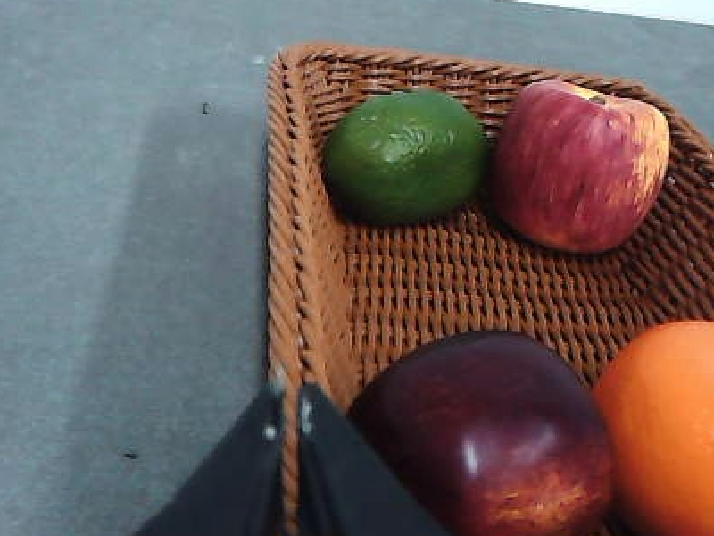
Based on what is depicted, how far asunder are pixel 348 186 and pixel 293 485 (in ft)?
0.75

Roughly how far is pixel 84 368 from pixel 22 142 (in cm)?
16.6

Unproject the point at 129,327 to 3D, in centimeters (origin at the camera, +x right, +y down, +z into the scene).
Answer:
(-8.6, 2.3, 30.3)

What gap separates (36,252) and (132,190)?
0.208 feet

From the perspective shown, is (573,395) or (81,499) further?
(81,499)

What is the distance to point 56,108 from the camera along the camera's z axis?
42.8cm

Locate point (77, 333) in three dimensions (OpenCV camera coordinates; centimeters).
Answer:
(-10.3, 2.4, 29.6)

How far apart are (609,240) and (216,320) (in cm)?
16.8

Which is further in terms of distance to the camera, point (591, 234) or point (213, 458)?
point (591, 234)

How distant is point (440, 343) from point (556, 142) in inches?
5.77

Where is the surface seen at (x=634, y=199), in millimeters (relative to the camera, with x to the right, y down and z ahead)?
(114, -29, 343)

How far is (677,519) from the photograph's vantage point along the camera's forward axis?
22.0 cm

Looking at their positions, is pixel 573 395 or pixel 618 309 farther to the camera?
pixel 618 309

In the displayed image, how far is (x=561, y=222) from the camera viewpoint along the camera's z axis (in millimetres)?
348

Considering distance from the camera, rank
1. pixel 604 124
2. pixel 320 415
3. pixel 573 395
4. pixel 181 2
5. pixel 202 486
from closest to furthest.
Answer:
1. pixel 202 486
2. pixel 320 415
3. pixel 573 395
4. pixel 604 124
5. pixel 181 2

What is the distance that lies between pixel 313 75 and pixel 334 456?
1.004 ft

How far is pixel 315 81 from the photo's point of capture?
1.267 feet

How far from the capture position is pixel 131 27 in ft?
1.76

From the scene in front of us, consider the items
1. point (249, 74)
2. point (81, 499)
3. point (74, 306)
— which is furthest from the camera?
point (249, 74)

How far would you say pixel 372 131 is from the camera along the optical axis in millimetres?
337

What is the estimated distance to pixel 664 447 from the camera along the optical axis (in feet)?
0.73

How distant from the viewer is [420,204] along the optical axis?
13.72 inches

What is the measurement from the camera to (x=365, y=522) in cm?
8.8
